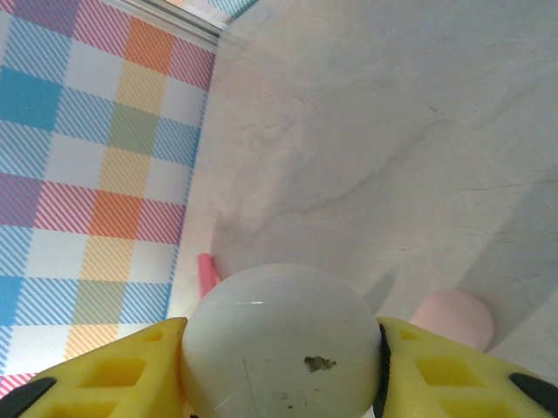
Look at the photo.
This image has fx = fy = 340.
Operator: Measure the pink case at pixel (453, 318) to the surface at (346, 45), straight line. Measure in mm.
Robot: 300 mm or so.
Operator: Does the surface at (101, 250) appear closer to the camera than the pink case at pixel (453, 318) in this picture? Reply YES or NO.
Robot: NO.
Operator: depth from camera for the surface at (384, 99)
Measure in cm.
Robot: The camera is 31.7 cm from the surface at (384, 99).
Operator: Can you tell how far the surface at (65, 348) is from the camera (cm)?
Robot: I'd estimate 64.2 cm.
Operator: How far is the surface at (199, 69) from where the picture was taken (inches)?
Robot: 29.7 in, roughly.
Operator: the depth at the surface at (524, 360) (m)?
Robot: About 0.198 m from the camera.
